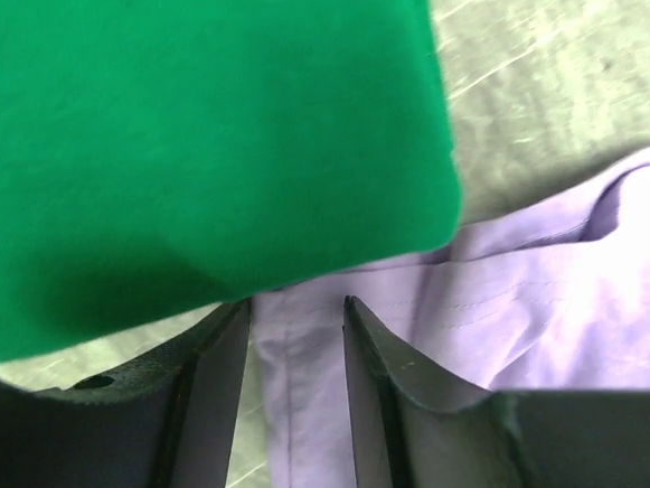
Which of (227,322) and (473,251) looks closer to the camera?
(227,322)

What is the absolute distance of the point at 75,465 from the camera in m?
0.047

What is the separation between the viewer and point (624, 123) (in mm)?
152

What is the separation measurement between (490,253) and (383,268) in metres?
0.038

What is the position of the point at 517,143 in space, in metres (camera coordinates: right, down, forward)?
(0.065, -0.034, 0.149)

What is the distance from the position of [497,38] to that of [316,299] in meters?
0.102

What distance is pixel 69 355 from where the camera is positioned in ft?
0.480

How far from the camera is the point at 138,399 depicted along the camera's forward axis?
0.193 feet

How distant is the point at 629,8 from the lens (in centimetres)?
14.2

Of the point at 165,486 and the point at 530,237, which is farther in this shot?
the point at 530,237

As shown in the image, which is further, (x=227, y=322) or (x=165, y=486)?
(x=227, y=322)

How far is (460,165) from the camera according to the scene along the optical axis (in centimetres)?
14.8

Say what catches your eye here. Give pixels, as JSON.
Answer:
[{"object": "folded bright green t-shirt", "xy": [169, 138]}]

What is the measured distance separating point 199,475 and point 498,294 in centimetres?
11.5

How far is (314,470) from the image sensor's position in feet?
0.574

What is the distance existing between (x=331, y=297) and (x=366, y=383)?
71mm

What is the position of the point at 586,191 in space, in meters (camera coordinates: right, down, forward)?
(0.090, -0.018, 0.151)

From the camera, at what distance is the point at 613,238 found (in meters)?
0.159
